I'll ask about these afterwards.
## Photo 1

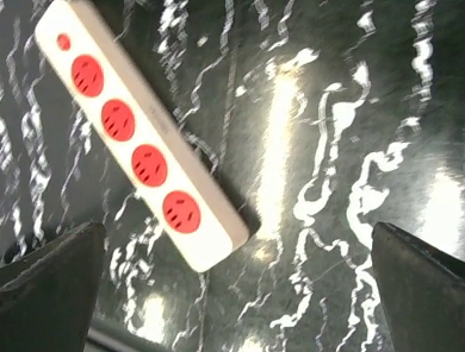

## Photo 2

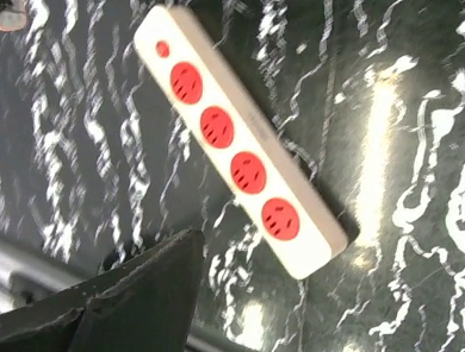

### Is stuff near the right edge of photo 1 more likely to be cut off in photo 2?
yes

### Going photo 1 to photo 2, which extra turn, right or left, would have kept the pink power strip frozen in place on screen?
right

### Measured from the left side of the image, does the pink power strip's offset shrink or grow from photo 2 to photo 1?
shrink

